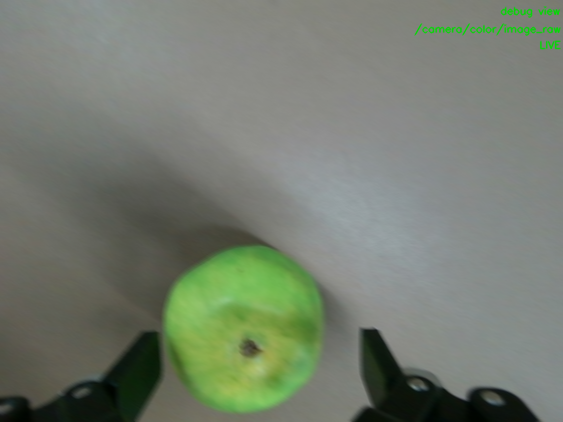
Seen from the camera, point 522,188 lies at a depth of 8 in.
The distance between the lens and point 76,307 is 8 in.
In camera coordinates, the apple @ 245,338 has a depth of 5 in.
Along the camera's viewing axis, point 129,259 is 8 in out.
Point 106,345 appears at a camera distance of 8 in.
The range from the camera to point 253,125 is 8 in.
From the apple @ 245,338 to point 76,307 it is 5 in.
